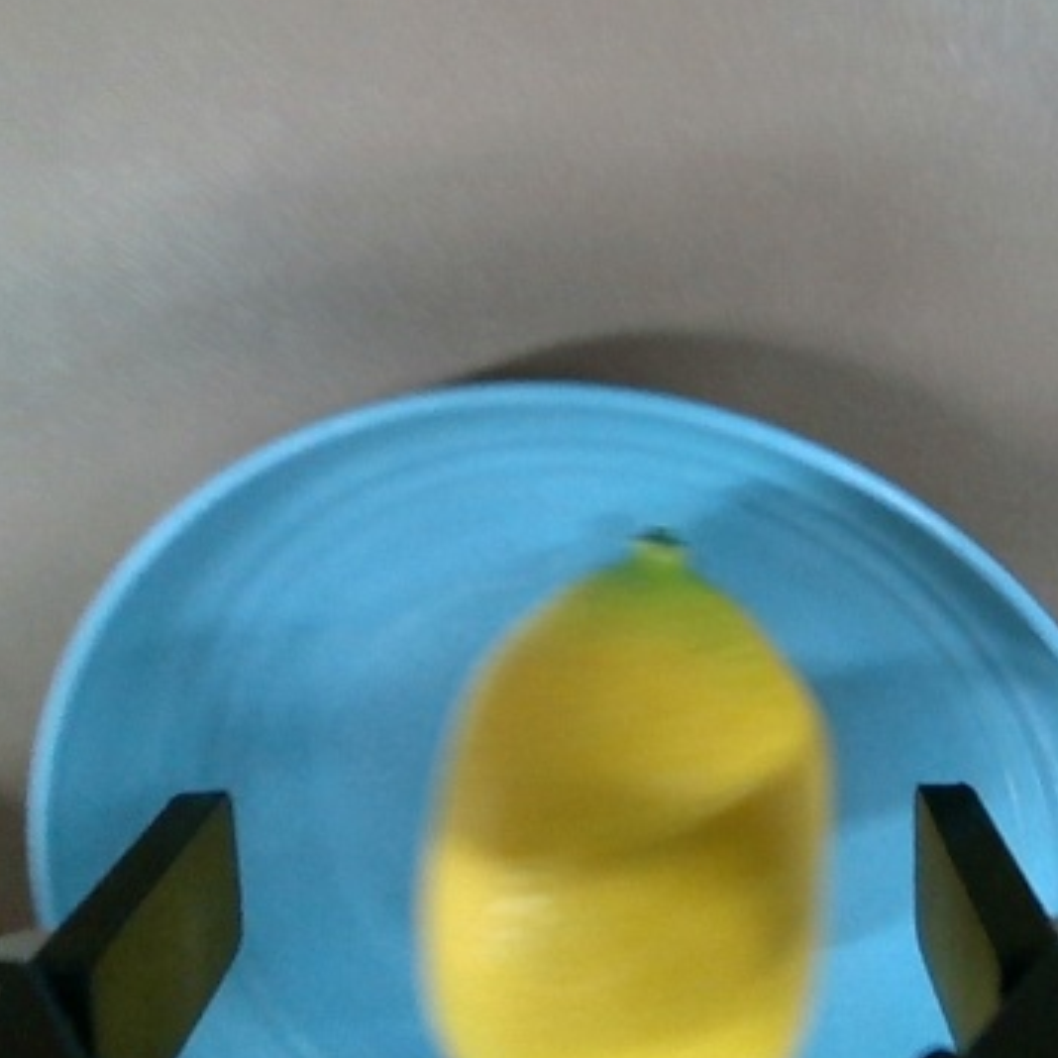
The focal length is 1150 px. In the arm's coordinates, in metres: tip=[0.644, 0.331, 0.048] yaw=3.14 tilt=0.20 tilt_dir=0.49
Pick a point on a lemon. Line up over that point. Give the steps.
Lemon: at (634, 827)
Going straight down, the gripper lands at: (579, 803)
Offset right in the picture ≈ 0.008 m
Offset up in the picture ≈ -0.001 m
Picture right, in the arm's axes = (cos(yaw), sin(yaw)) = (cos(3.14), sin(3.14)) = (-1.000, 0.002)
Picture up, in the arm's axes = (-sin(yaw), cos(yaw)) = (-0.002, -1.000)
Move = offset right × picture right + offset up × picture up = 0.008 × (-1.000, 0.002) + (-0.001) × (-0.002, -1.000) = (-0.008, 0.001) m
Target = tip + move = (0.644, 0.331) + (-0.008, 0.001) = (0.636, 0.332) m
Distance to move = √((-0.008)² + 0.001²) = 0.008 m
Lined up already (within 0.02 m)? 0.008 < 0.02, so yes
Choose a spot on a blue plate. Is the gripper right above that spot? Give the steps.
Blue plate: at (292, 646)
Going straight down, the gripper lands at: (579, 803)
Offset right in the picture ≈ -0.066 m
Offset up in the picture ≈ 0.000 m
Picture right, in the arm's axes = (cos(yaw), sin(yaw)) = (cos(3.14), sin(3.14)) = (-1.000, 0.002)
Picture up, in the arm's axes = (-sin(yaw), cos(yaw)) = (-0.002, -1.000)
Move = offset right × picture right + offset up × picture up = -0.066 × (-1.000, 0.002) + 0.000 × (-0.002, -1.000) = (0.066, 0.000) m
Target = tip + move = (0.644, 0.331) + (0.066, 0.000) = (0.710, 0.331) m
Distance to move = √(0.066² + 0.000²) = 0.066 m
Lined up (within 0.02 m)? 0.066 ≥ 0.02, so no
